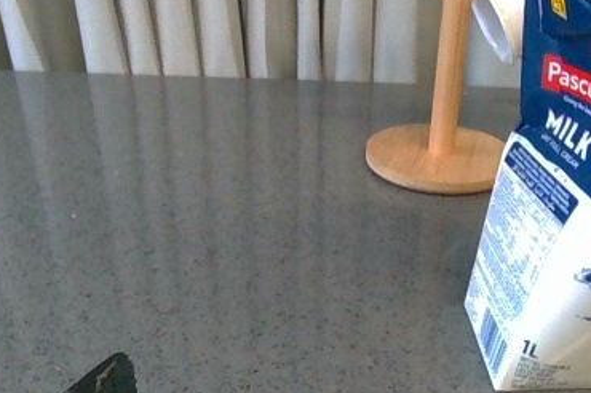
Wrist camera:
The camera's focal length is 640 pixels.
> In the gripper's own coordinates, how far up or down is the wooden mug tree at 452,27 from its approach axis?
down: 39 mm
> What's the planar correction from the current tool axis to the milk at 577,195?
right: 91 mm; down: 50 mm
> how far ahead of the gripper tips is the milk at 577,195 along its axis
approximately 156 mm
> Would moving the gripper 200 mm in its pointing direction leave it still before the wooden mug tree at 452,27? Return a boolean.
true
